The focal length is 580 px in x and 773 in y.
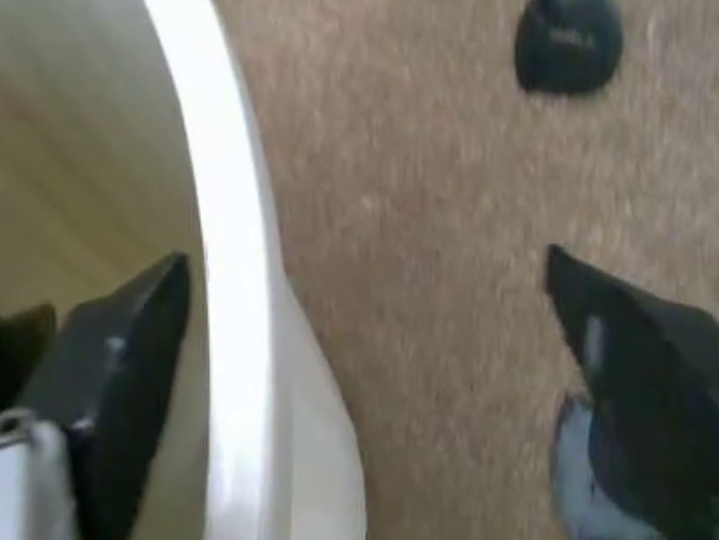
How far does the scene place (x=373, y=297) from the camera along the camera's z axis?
14.34 inches

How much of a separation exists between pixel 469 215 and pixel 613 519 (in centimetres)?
14.9

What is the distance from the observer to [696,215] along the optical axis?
345mm

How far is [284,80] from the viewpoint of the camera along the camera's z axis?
1.360 feet

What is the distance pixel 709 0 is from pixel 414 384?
0.831 feet

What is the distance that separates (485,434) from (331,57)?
0.22m

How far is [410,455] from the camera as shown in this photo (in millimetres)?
338

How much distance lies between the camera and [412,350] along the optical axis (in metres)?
0.35

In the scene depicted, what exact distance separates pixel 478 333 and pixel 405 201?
78 mm

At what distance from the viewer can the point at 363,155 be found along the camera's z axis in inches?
15.33

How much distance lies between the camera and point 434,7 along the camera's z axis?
1.334 feet

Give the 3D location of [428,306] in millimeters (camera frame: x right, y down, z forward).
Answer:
(41, 17, 358)

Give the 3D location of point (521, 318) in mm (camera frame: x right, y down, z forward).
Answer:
(93, 22, 347)

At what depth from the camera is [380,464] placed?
1.112 ft
